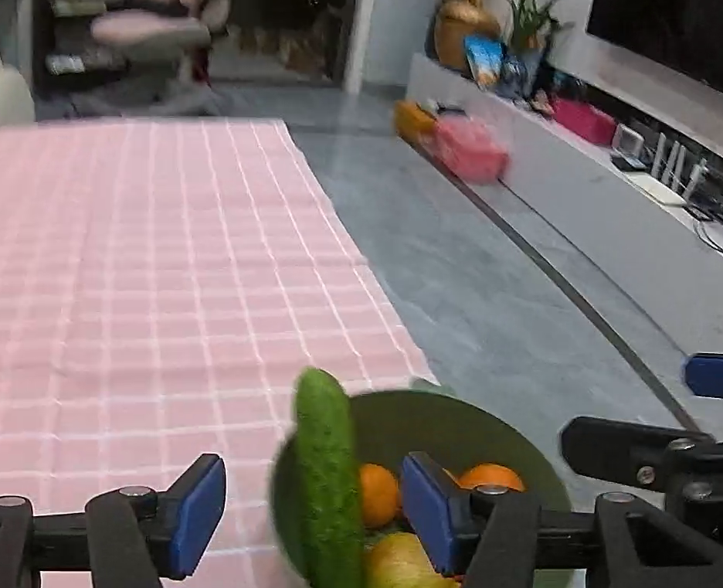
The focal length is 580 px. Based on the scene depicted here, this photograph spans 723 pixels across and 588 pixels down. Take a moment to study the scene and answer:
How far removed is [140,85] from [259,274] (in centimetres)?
212.0

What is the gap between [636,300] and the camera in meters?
1.603

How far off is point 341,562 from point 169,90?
2.369 meters

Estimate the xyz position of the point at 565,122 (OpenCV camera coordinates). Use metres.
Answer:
(0.776, -0.652, 2.025)

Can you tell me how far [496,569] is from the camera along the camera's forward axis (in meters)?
0.075

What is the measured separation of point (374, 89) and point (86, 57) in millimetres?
1515

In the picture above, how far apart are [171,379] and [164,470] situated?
0.099 m

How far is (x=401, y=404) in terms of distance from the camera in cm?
39.8

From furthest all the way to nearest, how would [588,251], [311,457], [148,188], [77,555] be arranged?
1. [588,251]
2. [148,188]
3. [311,457]
4. [77,555]

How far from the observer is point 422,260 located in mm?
1584

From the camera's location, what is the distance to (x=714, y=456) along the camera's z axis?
0.394 feet

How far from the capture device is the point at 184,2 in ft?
6.646

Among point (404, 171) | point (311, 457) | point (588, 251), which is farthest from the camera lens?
point (404, 171)

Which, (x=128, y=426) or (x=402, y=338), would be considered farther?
(x=402, y=338)

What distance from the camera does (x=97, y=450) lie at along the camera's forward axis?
15.37 inches

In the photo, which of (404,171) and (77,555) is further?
(404,171)

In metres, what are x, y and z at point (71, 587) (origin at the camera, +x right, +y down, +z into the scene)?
(-0.180, 0.183, 0.293)

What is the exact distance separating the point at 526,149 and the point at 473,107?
0.414 metres

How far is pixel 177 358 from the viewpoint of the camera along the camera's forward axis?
493mm

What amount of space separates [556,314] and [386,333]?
1.018 m

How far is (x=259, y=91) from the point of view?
2.839 meters

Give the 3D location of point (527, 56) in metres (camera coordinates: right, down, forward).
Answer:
(0.712, -1.006, 2.224)

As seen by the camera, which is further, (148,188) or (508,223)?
(508,223)
